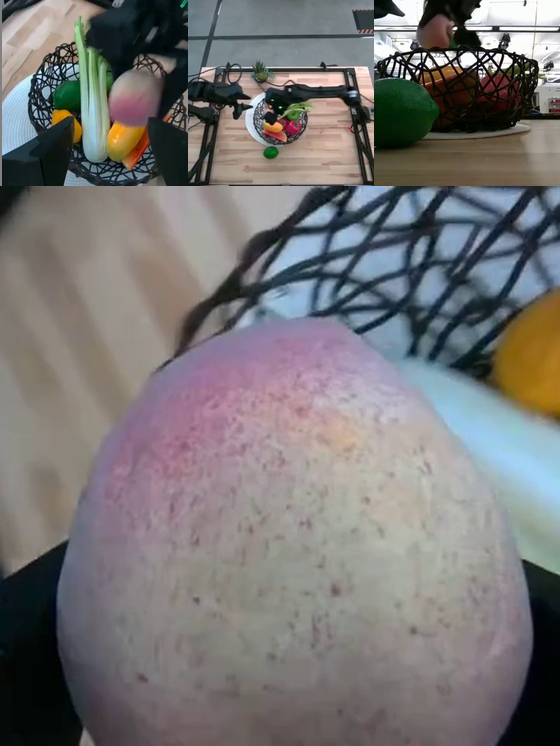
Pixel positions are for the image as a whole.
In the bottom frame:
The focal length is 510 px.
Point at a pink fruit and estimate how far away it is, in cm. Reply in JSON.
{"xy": [300, 544], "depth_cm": 6.0}
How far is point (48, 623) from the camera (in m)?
0.070
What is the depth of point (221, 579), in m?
0.060
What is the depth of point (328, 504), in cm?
6.1
